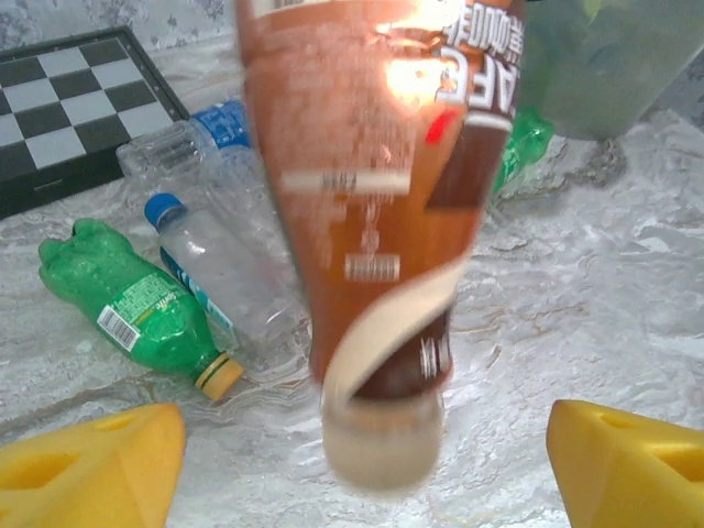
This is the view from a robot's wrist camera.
[request] how far till the fingertips are even with the green bottle at (139, 301)
Report lengths in centimeters.
[reply] 17.8 centimeters
[request] wrist view, fingers at the brown bottle at (374, 219), up or down?
[reply] Up
[request] How far is the brown bottle at (374, 219) beyond where the jaws currently end, along the gripper axis? Report lengths in centimeters.
[reply] 0.9 centimeters
[request] The green bottle at (139, 301), left or right of the fingertips, and how much? Report lengths in centimeters.
[reply] Left by 14.9 centimeters
